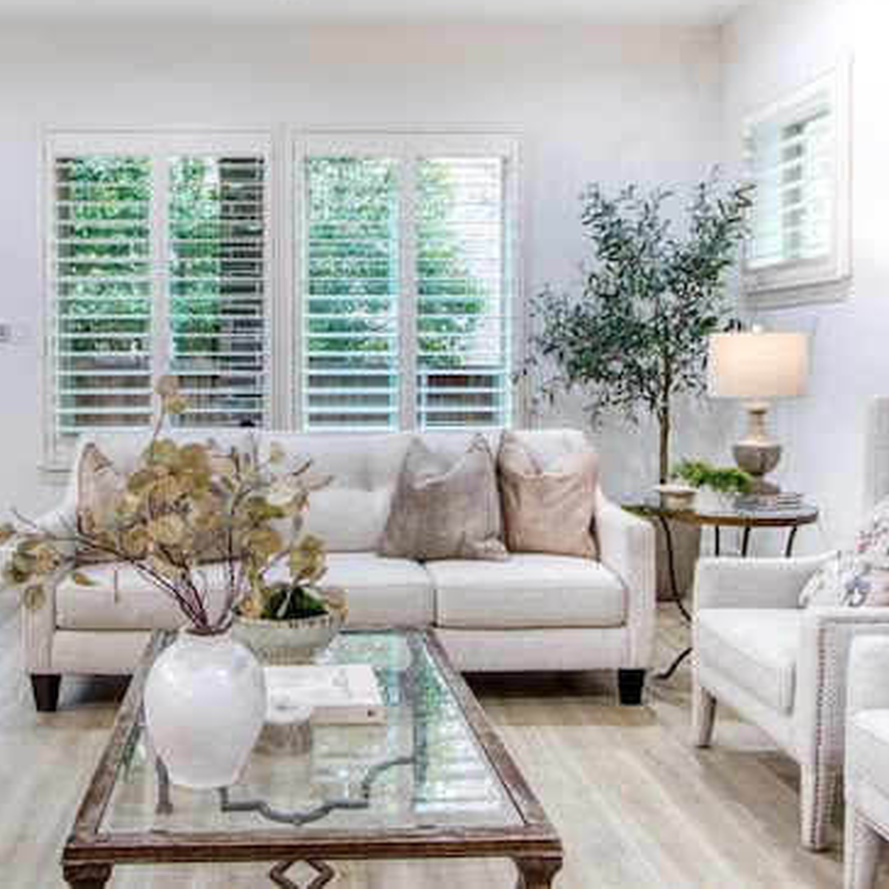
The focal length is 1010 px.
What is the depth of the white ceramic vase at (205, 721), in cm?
172.1
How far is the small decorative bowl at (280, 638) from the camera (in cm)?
221.9
